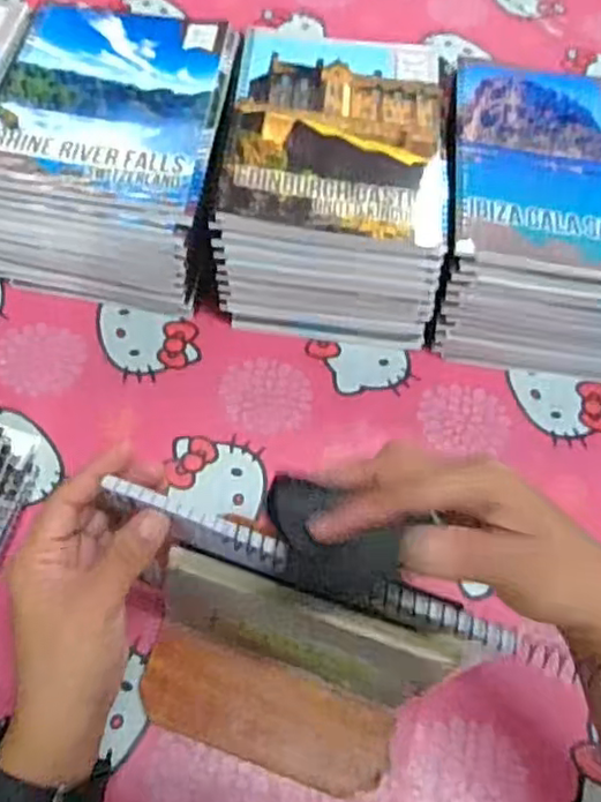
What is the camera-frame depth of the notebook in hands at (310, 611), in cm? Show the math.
Edge pixels: (102, 492), (514, 653)
Actual size across the view ≈ 23.1 cm
Size in the image = √((514 - 102)² + (653 - 492)²) = 442 px
Focal length ≈ 740 px
Depth = focal length · actual size / size in the image = 740 · 23.1 / 442 = 38.7 cm
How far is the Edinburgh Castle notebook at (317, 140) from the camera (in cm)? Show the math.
Edge pixels: (218, 183), (446, 183)
Actual size across the view ≈ 16.3 cm
Size in the image = 446 - 218 = 228 px
Depth = focal length · actual size / size in the image = 740 · 16.3 / 228 = 52.9 cm
